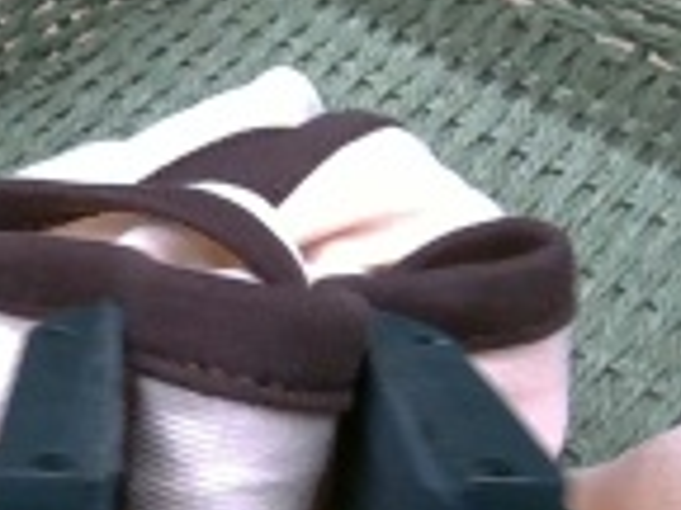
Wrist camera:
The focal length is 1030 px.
How far apart, point to point, are the spot at (73, 375) and the spot at (158, 115) (inches)?
=> approximately 9.2 inches
How far apart, point to point, are the spot at (484, 7) and the spot at (375, 455) (inches)?
=> approximately 11.3 inches
How far apart, point to point, are the spot at (40, 488) and the spot at (508, 2) (inches)?
=> approximately 12.3 inches
For this image, determine the depth of the spot at (40, 488). I need it in inches.
=> approximately 2.8 inches
Okay, the spot at (158, 115) versus the spot at (508, 2): which one's closer to the camera?
=> the spot at (158, 115)
What's the depth of the spot at (484, 7) in this frame (inches)?
=> approximately 14.1 inches
what depth is the spot at (73, 375) at
I need it in inches.
=> approximately 3.4 inches
Depth to the spot at (375, 455), please. I need it in inches.
=> approximately 3.6 inches
